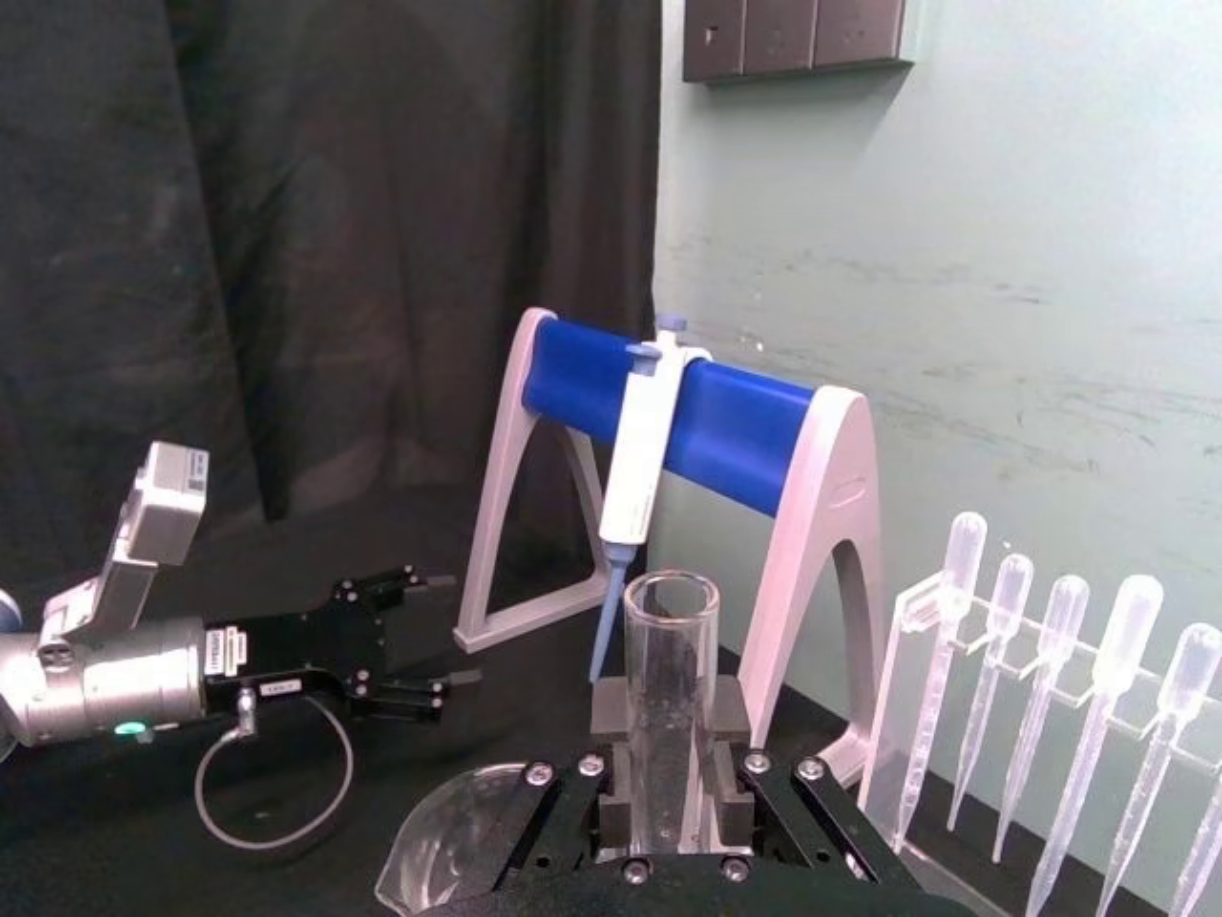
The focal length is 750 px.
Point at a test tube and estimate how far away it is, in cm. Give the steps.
Position in the image: (669, 602)
Opposite edges: (629, 712), (711, 712)
Size in pixels = 711 - 629 = 82 px
True size ≈ 1.5 cm
Depth = focal length · true size / size in pixels = 750 · 1.5 / 82 = 13.7 cm
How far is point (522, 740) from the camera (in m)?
0.530
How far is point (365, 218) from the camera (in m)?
0.802
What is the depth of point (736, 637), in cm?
103.9
